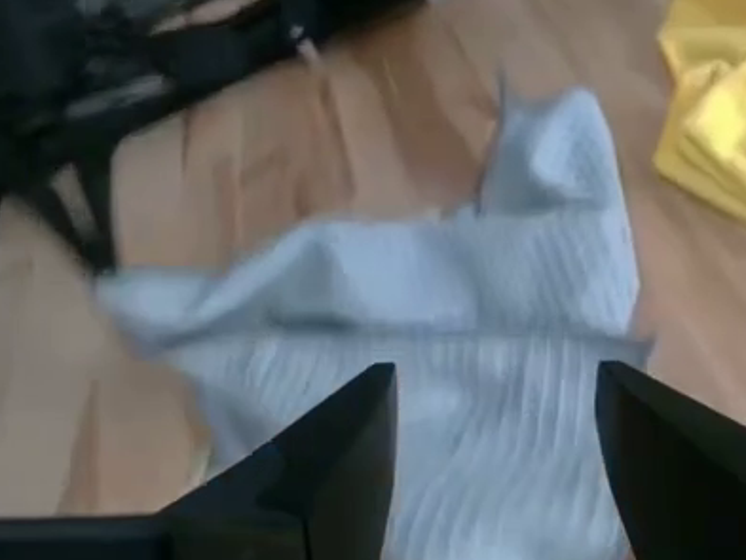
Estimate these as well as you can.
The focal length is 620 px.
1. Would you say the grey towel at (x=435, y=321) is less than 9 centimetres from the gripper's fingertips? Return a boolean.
false
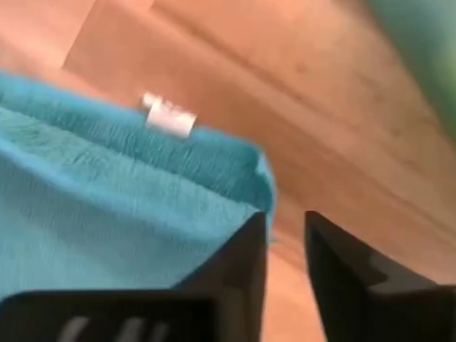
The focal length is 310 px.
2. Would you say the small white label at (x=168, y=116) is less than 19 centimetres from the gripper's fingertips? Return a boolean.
true
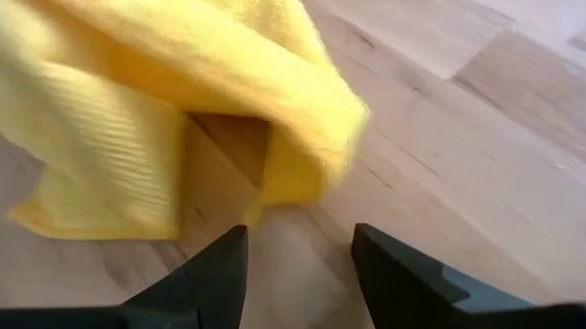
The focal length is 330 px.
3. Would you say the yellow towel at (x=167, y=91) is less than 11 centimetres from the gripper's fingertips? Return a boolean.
true
